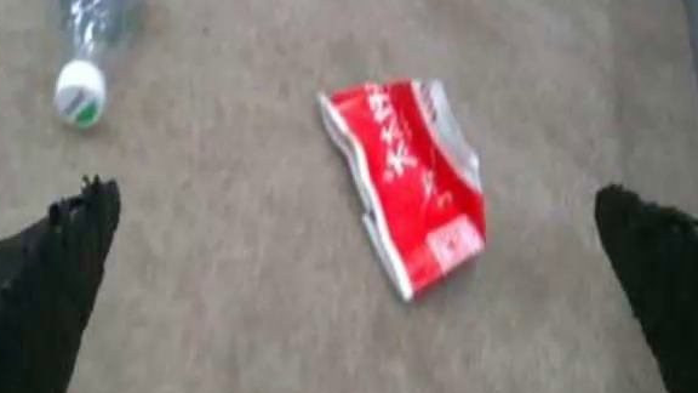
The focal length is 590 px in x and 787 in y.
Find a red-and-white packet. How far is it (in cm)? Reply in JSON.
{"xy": [415, 165], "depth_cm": 45.5}
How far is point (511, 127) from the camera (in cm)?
57.0
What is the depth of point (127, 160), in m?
0.402
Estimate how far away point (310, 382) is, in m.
0.343
